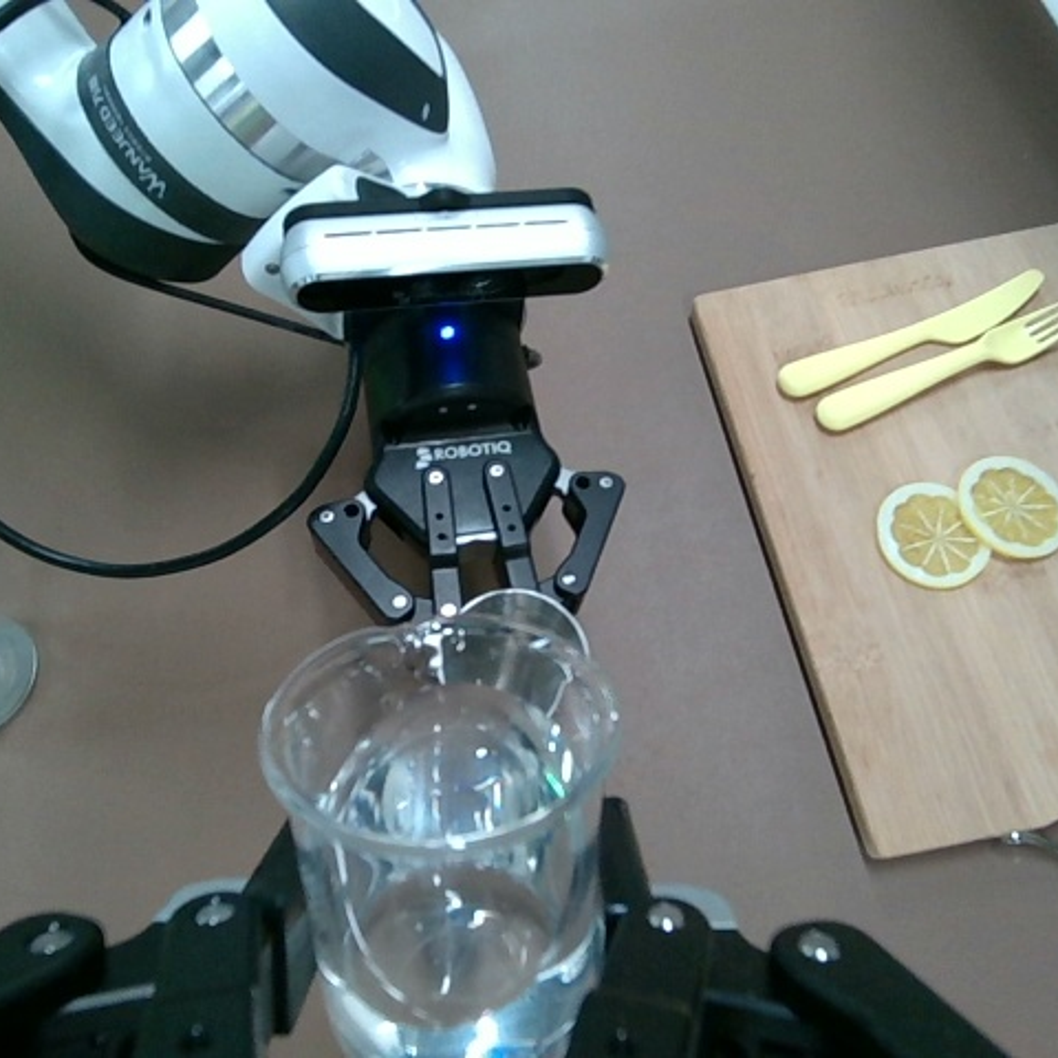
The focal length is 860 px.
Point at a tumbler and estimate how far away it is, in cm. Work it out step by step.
Position in the image: (444, 816)
Edge pixels: (294, 835), (598, 835)
Apparent span = 598 - 294 = 304 px
Real span ≈ 4.7 cm
Distance from the camera = focal length × real span / apparent span = 860 × 4.7 / 304 = 13.3 cm
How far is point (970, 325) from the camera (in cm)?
48.5
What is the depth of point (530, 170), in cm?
59.4
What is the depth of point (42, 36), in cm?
29.9
